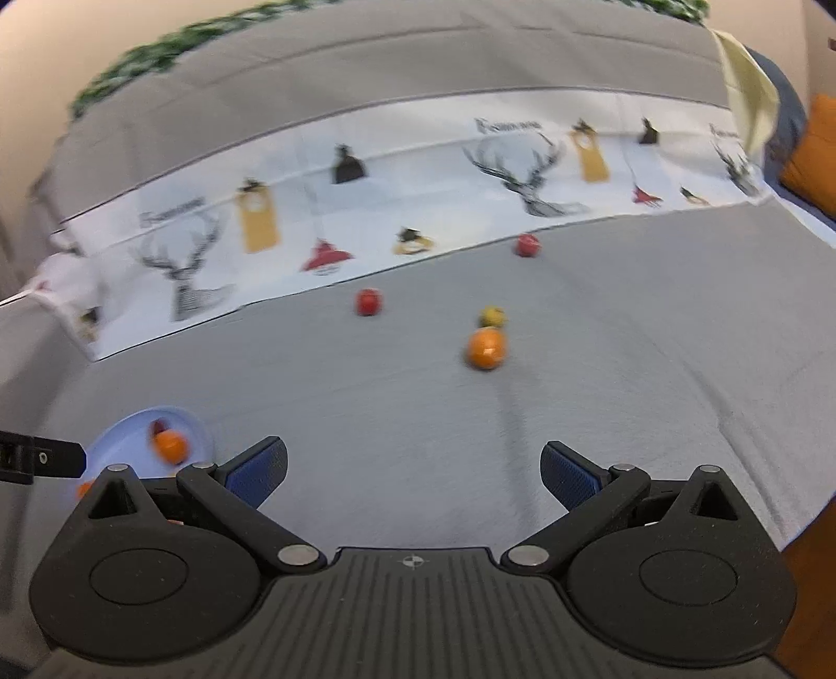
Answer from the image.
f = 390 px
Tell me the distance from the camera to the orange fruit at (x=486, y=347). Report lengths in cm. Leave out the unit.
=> 36.5
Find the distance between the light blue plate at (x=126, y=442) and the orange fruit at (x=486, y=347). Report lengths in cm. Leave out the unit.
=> 40.6
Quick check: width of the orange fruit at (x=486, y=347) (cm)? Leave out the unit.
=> 3.7
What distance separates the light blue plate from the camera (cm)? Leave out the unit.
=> 34.4
